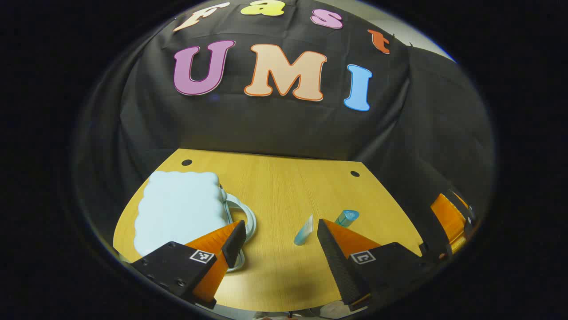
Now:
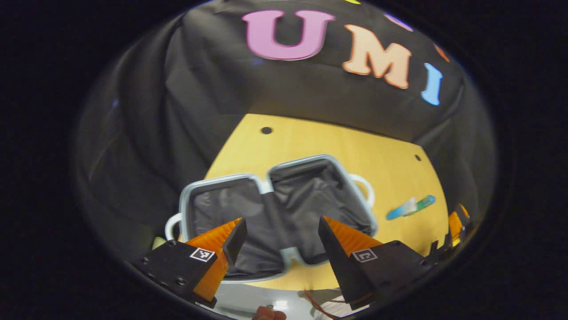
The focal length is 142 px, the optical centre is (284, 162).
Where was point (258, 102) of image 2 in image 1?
[184, 137]
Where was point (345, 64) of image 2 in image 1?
[246, 88]
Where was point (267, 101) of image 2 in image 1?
[190, 135]
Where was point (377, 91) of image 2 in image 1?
[287, 109]
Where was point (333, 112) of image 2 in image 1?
[246, 140]
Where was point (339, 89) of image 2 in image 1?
[246, 116]
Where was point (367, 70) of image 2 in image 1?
[269, 90]
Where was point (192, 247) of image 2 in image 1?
on the gripper
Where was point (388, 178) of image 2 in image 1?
[303, 196]
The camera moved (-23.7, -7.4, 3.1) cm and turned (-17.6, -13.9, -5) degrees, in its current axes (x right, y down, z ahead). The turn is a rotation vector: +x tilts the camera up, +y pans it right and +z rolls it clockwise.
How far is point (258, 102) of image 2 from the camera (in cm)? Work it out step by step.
In image 1: (184, 137)
Lens distortion: too large to triangulate
Estimated depth ~ 60.2 cm
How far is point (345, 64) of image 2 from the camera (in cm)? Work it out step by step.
In image 1: (246, 88)
Lens distortion: too large to triangulate
Estimated depth ~ 37.4 cm
